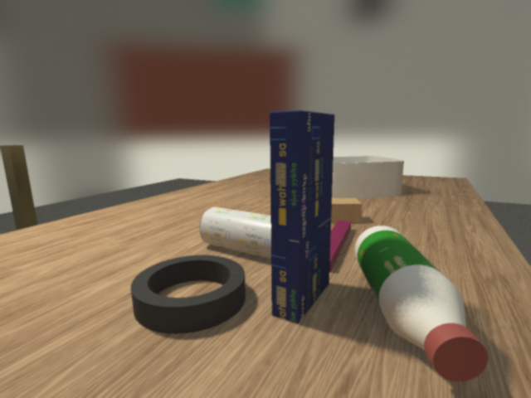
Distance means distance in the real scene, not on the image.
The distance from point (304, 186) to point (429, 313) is 4.7 in.
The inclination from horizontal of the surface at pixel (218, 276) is 90°.
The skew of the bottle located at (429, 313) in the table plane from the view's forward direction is 5°.
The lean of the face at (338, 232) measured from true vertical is 89°.
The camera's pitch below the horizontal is 12°.
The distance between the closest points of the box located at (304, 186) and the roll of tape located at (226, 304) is 1.2 in.
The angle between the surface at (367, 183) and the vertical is 0°.
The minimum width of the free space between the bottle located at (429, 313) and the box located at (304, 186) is 1.2 in.
